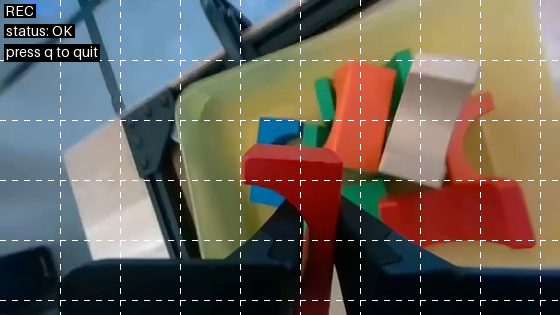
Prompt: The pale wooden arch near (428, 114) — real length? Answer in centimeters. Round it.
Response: 6

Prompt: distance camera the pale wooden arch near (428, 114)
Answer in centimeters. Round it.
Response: 14

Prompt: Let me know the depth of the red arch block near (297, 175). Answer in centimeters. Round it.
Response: 8

